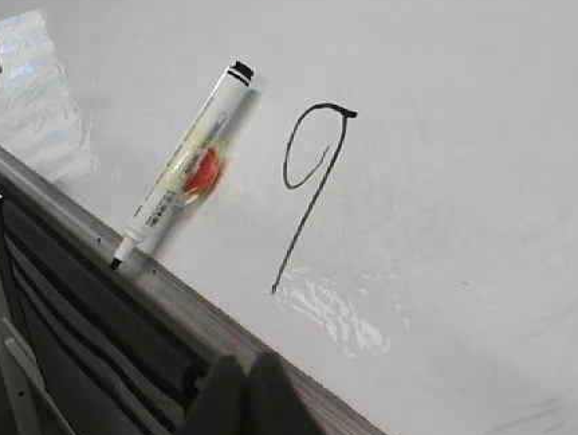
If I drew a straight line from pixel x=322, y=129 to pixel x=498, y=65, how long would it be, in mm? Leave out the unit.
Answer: 89
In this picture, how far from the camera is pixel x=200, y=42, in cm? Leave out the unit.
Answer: 42.9
